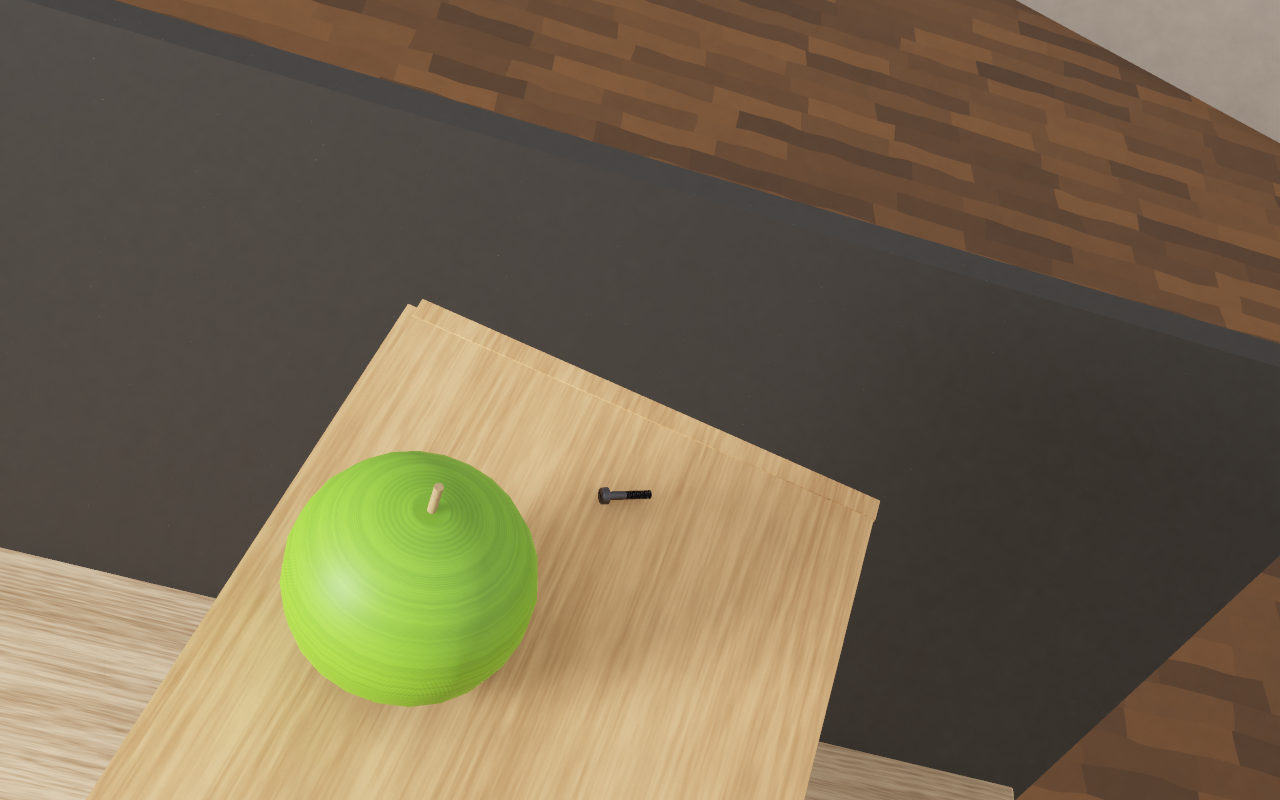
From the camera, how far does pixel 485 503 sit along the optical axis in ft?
1.26

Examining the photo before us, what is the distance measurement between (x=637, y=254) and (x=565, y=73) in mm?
2123

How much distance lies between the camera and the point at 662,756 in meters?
0.42

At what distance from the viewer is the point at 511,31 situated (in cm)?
286.8

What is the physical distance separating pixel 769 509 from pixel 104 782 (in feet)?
0.75

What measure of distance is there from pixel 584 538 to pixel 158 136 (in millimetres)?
417

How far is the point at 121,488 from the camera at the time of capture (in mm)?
986

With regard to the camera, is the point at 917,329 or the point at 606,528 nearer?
the point at 606,528

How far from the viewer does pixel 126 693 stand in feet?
3.31

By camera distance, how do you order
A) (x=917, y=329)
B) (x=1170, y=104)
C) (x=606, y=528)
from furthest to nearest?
(x=1170, y=104) → (x=917, y=329) → (x=606, y=528)

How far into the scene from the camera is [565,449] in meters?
0.49

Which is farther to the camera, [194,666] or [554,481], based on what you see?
[554,481]

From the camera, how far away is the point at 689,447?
1.648 feet

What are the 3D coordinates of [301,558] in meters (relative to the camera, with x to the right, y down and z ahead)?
(-0.088, 0.041, 0.376)

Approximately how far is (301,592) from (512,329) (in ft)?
1.55

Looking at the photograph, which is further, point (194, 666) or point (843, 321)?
point (843, 321)

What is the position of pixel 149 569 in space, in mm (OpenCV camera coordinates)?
(-357, 123, 1055)

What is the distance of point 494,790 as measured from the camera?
1.313 ft

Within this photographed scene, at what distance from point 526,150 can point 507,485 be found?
1.032 ft

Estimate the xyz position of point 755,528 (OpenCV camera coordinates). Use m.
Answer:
(0.039, 0.043, 0.487)

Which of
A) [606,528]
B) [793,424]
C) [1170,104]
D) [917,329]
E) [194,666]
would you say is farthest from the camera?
[1170,104]

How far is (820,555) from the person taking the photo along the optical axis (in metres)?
0.49

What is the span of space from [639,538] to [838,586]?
6.9 cm
